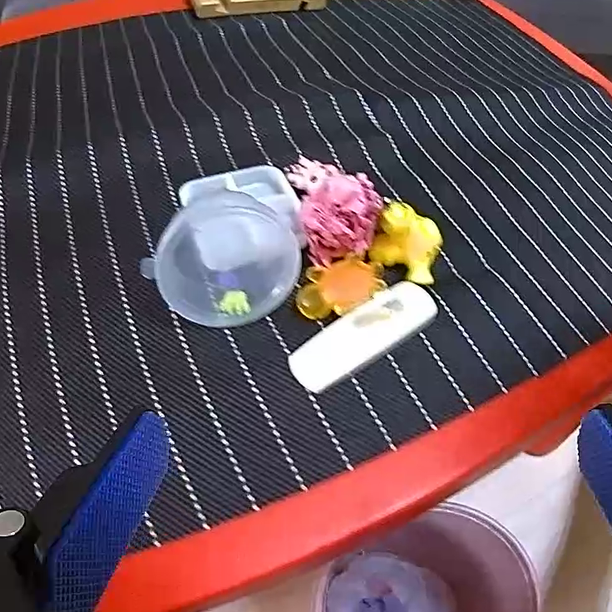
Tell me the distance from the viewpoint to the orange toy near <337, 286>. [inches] 9.2in.
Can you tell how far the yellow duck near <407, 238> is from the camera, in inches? 9.7in.
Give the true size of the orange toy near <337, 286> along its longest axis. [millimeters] 42mm.
